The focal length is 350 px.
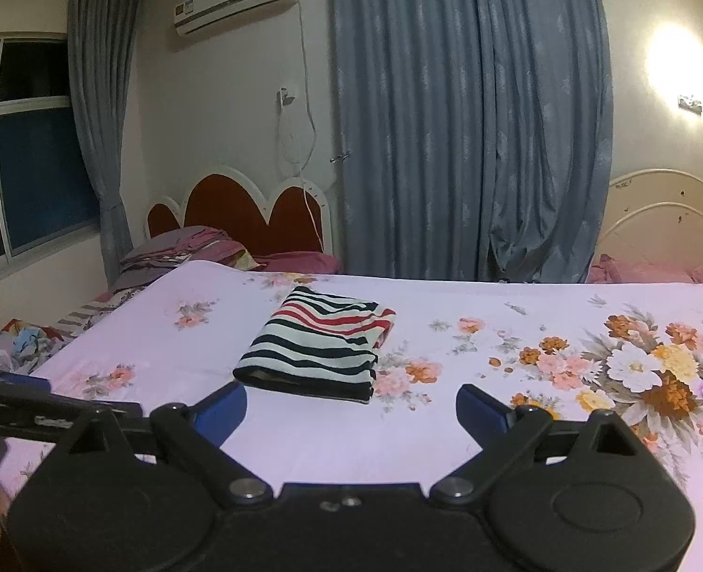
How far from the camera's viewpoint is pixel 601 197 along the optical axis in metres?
1.40

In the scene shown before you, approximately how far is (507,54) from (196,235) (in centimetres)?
187.5

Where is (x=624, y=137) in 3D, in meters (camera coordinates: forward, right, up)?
(1.358, 1.476, 0.841)

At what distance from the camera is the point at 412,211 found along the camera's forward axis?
5.940 feet

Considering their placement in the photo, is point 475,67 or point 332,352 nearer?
point 332,352

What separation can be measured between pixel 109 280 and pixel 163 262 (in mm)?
844

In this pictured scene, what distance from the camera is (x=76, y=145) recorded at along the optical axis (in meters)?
1.55

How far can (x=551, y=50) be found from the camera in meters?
1.28

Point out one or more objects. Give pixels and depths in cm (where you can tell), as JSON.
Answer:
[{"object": "garment", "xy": [314, 344], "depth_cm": 52.8}, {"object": "cream headboard", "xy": [667, 224]}]

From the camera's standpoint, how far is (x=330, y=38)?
1.65 m

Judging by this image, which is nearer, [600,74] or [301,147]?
[600,74]

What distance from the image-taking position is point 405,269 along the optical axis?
1917 millimetres

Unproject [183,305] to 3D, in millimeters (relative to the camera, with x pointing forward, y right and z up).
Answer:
(747, -389, -41)

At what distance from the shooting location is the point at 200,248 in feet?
5.29

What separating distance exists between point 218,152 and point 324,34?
38.45 inches

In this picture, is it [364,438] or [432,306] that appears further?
[432,306]

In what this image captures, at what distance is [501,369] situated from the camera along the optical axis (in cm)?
48.5

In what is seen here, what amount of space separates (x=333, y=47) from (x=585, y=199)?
5.208 feet
